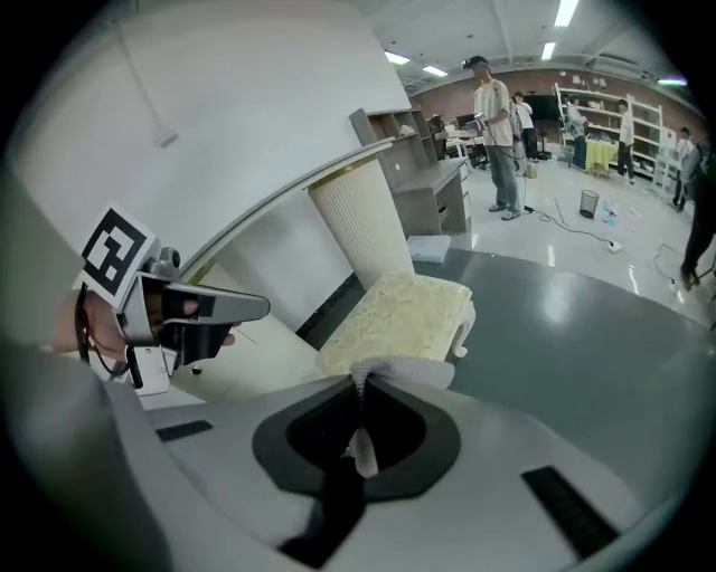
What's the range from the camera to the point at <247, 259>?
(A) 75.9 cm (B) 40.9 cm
A
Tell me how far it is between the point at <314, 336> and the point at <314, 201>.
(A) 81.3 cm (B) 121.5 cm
A
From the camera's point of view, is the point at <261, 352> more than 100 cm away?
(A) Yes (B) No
B
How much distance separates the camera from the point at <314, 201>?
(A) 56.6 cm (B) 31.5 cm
A
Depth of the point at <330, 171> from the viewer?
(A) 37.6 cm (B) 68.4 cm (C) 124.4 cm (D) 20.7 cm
A
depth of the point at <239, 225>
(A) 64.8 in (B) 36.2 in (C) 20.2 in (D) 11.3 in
D
